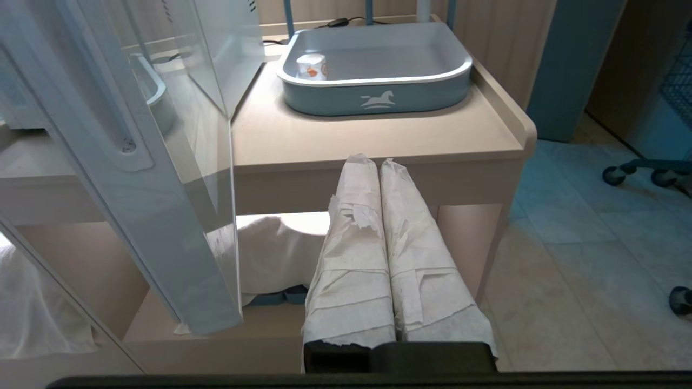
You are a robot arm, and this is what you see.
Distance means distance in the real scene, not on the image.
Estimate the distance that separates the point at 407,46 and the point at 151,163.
About 0.763 m.

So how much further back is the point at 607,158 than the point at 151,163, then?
About 1.652 m.

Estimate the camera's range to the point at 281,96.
About 0.664 m.

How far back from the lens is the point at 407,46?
About 0.823 m.

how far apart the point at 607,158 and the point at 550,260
About 0.833 m.

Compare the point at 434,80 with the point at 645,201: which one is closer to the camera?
The point at 434,80.

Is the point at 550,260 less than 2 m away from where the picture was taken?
Yes.

